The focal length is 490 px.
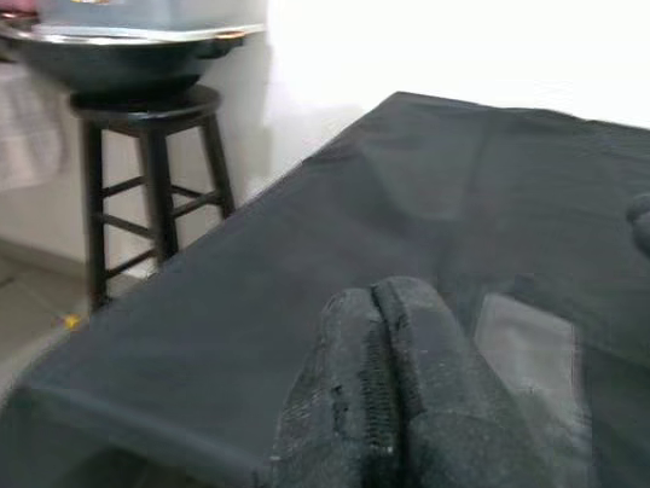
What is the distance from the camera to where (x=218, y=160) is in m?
0.960

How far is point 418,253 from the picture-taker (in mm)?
379

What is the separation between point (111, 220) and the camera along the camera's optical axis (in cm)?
101.7

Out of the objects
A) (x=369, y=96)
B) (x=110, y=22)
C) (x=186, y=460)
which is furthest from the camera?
(x=369, y=96)

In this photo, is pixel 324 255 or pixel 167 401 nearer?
pixel 167 401

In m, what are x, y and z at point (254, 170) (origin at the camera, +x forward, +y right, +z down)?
(1.052, -0.146, -0.154)

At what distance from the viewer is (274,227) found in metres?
0.405

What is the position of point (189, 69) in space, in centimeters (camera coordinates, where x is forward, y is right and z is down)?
(76.1, -20.4, -26.4)

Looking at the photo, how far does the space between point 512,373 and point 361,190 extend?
10.18 inches

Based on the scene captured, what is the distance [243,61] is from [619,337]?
2.747 feet

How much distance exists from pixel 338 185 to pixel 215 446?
1.021ft

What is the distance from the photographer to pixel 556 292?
0.340 metres

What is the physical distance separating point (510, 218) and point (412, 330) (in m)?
0.405

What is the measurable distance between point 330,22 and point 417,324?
2.930 feet

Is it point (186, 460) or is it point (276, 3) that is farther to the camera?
point (276, 3)

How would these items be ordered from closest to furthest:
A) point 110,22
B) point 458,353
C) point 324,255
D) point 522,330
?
point 458,353
point 522,330
point 324,255
point 110,22

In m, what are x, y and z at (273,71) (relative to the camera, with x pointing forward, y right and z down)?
(0.941, -0.095, -0.324)

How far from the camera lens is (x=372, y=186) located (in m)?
0.489

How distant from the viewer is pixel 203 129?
0.911 metres

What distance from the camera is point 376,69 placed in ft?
2.883

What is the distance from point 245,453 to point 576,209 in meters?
0.393

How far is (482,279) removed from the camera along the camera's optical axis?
13.73 inches

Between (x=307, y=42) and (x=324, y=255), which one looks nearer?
(x=324, y=255)
